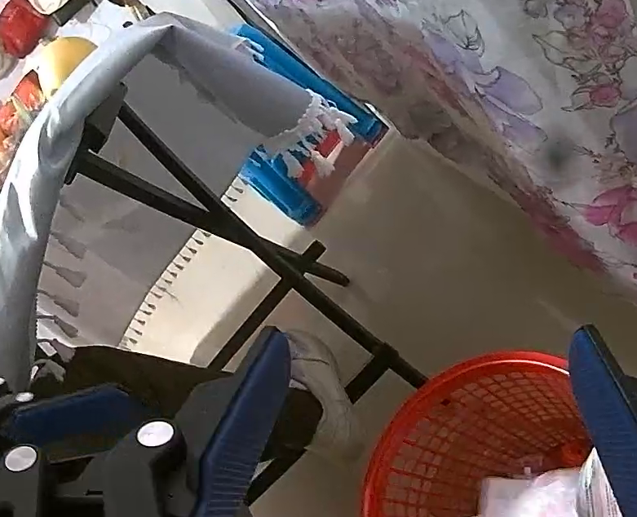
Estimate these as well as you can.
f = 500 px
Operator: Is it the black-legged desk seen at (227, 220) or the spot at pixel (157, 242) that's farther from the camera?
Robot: the spot at pixel (157, 242)
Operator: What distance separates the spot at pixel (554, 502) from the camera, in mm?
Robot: 320 millimetres, roughly.
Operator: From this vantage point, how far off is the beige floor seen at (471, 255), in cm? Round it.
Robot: Roughly 96 centimetres from the viewpoint.
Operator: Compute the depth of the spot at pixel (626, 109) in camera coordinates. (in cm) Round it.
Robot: The camera is 19 centimetres from the spot at pixel (626, 109).
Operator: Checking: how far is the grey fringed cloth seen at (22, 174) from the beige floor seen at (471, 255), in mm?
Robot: I get 836 millimetres.
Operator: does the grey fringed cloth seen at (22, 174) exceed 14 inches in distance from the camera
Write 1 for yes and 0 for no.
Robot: 0
